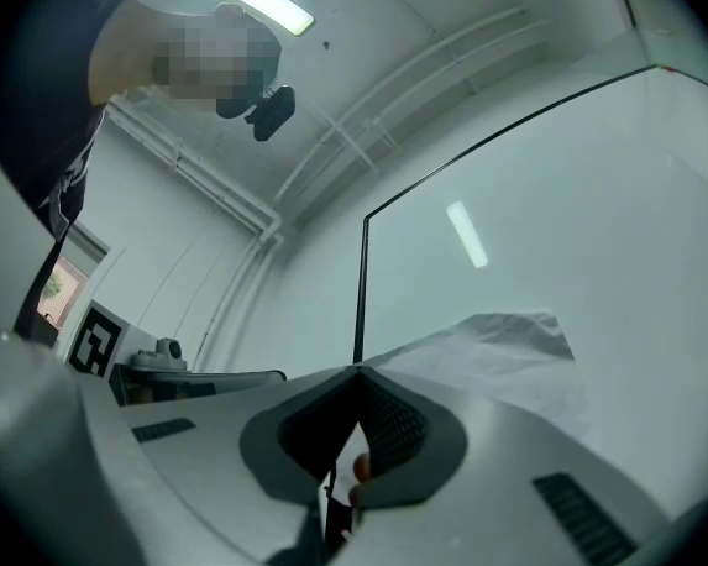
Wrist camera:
From the camera, how far is the point at [293, 313]?
a) 4.6 ft
b) 8.6 ft
a
From the point at [313, 142], how far is the point at [310, 324]?
a) 6.9 ft
b) 13.7 ft
a
Please determine how far apart the point at [208, 199] and the point at [309, 202] are.
a) 1.7 ft
b) 2.6 ft
c) 4.1 ft
d) 6.5 ft
c
please estimate depth for the point at [313, 142]
a) 1.4 ft
b) 3.0 ft
c) 6.2 ft
d) 12.9 ft
c
The point at [293, 313] is how far from the point at [423, 370]?
a) 14.2 ft
b) 9.6 ft
c) 4.4 ft
d) 6.5 ft
c
Less than 3 ft between the lens and the point at [208, 199]?
a) Yes
b) No
b
